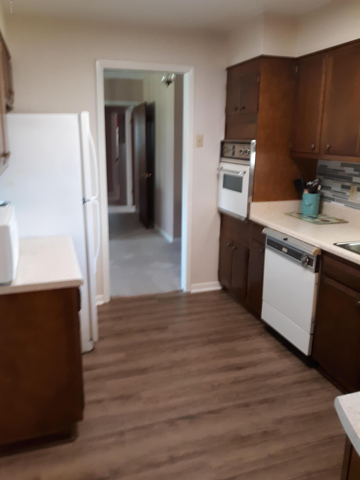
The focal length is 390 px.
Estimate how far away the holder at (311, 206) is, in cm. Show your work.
Edge pixels: (310, 193), (310, 216)
Physical span ≈ 19.4 cm
Span in the image = 216 - 193 = 23 px
Distance = focal length * physical span / span in the image = 390 * 19.4 / 23 = 329.0 cm
